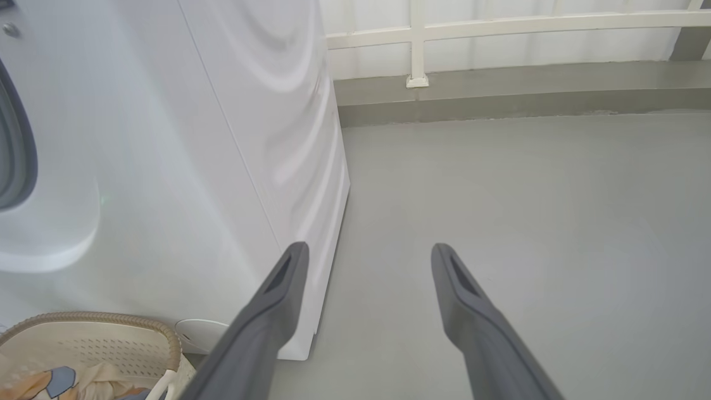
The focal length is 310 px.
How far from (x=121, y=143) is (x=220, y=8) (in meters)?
0.128

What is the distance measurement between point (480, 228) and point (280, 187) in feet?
1.423

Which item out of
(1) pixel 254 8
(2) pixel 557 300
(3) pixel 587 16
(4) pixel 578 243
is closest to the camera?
(1) pixel 254 8

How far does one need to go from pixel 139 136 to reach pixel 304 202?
0.234 meters

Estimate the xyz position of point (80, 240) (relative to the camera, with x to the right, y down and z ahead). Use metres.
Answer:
(-0.285, 0.041, 0.316)

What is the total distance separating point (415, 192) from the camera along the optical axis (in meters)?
0.736

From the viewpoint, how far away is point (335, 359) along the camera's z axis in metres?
0.445

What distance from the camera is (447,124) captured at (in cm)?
98.1

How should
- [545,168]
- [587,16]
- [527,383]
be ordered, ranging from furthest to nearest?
1. [587,16]
2. [545,168]
3. [527,383]

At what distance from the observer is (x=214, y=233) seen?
0.883 ft

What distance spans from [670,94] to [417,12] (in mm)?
752

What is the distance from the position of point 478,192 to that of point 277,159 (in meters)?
0.513

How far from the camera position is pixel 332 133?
607 mm

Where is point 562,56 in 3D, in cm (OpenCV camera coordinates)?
(71.0, -49.5, 108.2)

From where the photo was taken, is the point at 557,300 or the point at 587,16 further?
the point at 587,16

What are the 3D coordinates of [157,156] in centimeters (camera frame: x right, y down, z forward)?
(-14.0, -3.1, 22.4)

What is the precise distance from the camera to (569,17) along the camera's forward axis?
0.912m

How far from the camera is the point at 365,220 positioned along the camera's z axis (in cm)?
68.1

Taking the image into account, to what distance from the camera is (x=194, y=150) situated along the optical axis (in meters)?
0.222

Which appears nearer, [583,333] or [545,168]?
[583,333]

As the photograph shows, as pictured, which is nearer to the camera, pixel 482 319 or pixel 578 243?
pixel 482 319

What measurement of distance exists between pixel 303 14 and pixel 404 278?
1.449 feet

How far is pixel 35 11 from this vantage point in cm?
17.4
